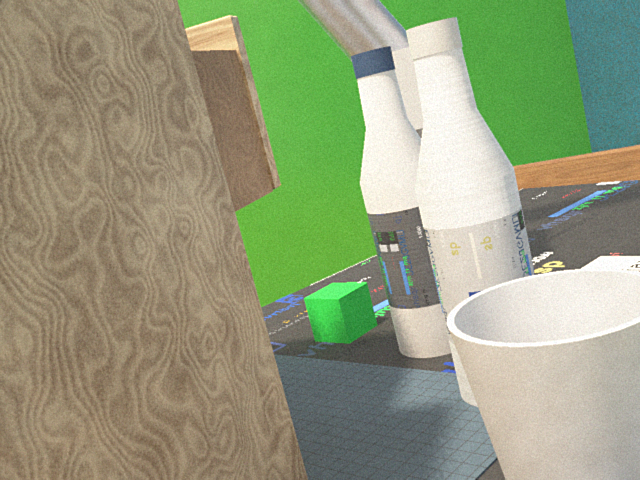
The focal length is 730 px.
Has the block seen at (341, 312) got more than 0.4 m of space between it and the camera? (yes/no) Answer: yes
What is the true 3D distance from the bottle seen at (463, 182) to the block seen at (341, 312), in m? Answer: 0.236 m
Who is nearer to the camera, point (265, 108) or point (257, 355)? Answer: point (257, 355)
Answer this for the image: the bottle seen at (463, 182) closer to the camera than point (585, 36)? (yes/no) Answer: yes
